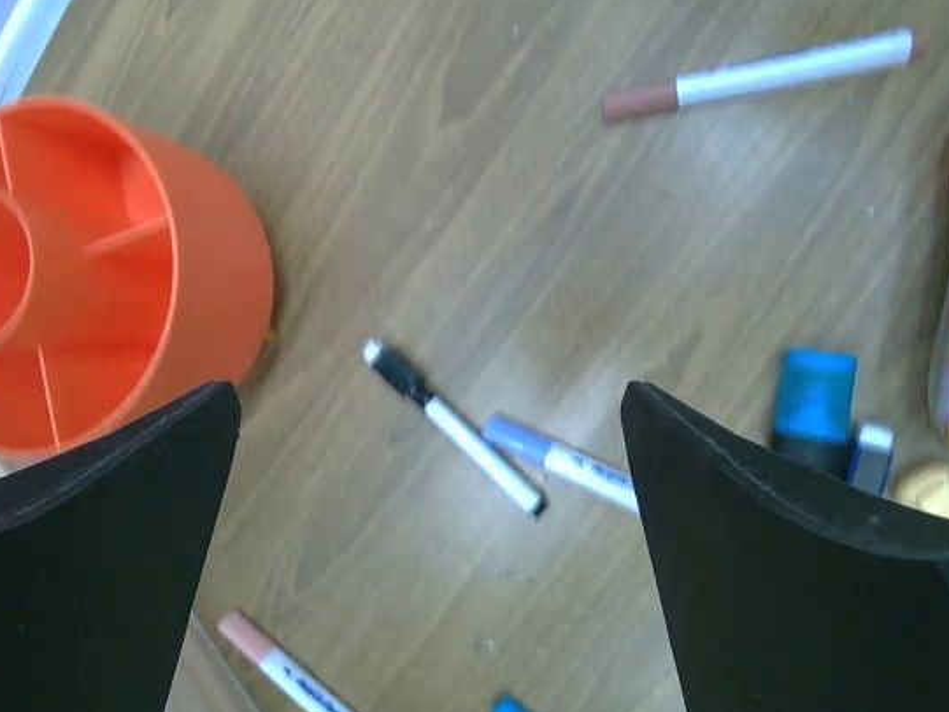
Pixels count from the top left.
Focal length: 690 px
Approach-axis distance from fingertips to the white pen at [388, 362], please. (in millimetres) about 107 millimetres
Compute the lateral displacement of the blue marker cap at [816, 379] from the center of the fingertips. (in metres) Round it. 0.15 metres to the right
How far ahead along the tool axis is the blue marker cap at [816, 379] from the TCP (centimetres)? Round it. about 7 centimetres
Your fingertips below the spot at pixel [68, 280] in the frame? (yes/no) yes
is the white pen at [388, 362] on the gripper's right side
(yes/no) no
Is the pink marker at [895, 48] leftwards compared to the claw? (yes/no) no
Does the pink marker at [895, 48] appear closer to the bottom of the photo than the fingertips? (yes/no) no
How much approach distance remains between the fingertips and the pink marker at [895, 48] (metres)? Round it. about 0.16 metres
